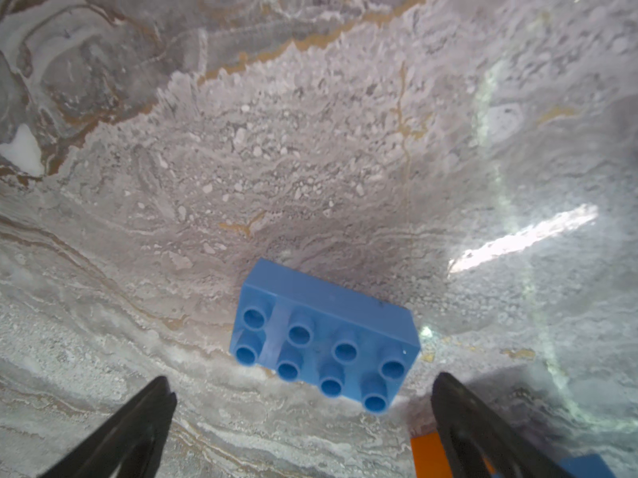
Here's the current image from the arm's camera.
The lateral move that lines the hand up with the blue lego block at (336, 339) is 0.4in to the right.
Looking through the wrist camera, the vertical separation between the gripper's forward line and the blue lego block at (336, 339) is 0.7in up.
